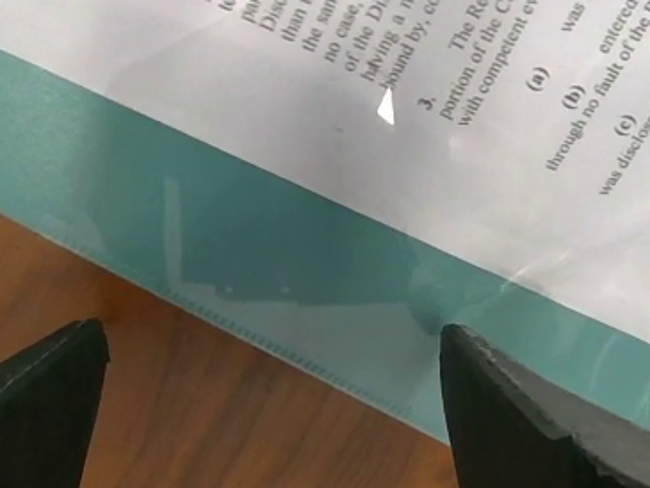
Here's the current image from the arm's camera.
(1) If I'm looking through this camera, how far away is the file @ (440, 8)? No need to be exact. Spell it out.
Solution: Thirteen centimetres
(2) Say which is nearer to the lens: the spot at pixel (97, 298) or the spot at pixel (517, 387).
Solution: The spot at pixel (517, 387)
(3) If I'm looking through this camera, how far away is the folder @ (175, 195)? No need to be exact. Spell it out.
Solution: Fourteen centimetres
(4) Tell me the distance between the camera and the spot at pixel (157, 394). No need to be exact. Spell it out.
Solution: Sixteen centimetres
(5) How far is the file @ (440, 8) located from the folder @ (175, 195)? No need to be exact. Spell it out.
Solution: Six centimetres
